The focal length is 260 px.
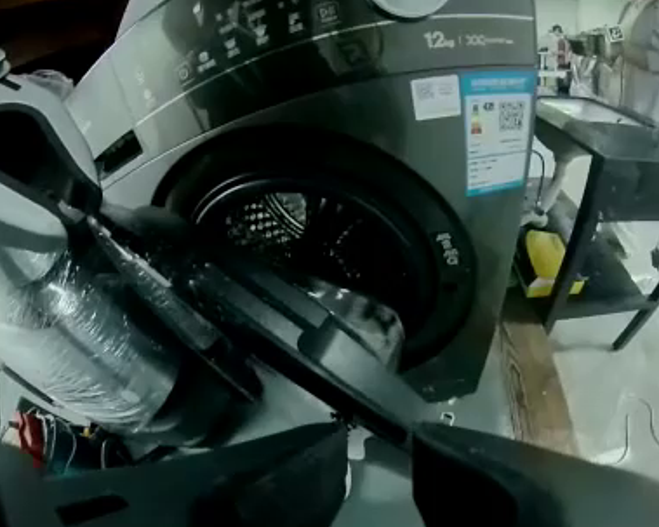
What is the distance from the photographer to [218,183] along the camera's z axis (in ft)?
0.919

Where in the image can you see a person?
[656, 28]

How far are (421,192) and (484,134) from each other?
0.079 meters

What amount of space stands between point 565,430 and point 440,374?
39.9 cm

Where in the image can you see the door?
(280, 320)

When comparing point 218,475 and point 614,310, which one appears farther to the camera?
point 614,310

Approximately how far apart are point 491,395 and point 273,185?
0.703m

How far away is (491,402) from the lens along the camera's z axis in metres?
0.539

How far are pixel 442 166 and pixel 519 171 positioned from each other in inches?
3.13

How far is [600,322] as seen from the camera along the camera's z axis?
0.756 meters

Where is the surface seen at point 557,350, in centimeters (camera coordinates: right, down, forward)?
(90.4, 33.4, 76.3)

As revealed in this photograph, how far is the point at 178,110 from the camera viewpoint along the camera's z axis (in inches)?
8.96

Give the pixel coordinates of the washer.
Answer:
(346, 46)

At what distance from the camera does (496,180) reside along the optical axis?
0.706ft

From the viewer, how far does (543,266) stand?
639 millimetres

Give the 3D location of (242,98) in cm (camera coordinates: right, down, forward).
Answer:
(-7.9, -14.5, 21.5)

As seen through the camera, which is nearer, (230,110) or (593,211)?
(230,110)

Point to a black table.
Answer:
(642,186)

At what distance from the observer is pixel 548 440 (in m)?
0.408

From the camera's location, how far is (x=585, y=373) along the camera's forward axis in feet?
2.147

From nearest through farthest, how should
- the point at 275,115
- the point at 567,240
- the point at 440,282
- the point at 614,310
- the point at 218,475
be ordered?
the point at 218,475 → the point at 275,115 → the point at 440,282 → the point at 614,310 → the point at 567,240
